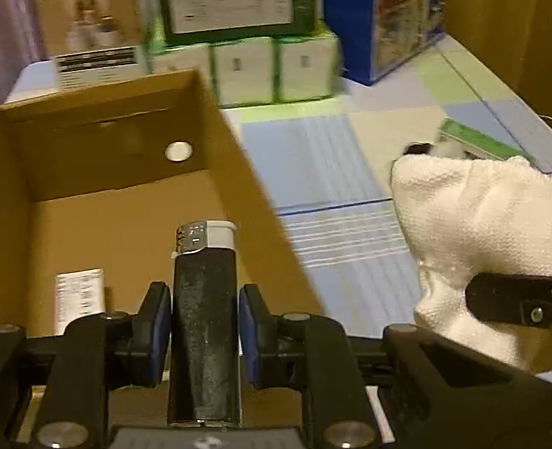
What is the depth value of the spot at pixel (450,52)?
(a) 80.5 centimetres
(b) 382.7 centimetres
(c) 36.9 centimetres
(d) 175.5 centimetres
a
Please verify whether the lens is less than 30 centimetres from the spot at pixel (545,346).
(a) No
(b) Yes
b
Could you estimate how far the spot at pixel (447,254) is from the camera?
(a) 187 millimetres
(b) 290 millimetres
a
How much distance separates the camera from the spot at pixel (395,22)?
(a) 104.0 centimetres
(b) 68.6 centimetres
b
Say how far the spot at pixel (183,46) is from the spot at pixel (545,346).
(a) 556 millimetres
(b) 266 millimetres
a
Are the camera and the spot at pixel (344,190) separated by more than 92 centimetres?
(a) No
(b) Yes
a
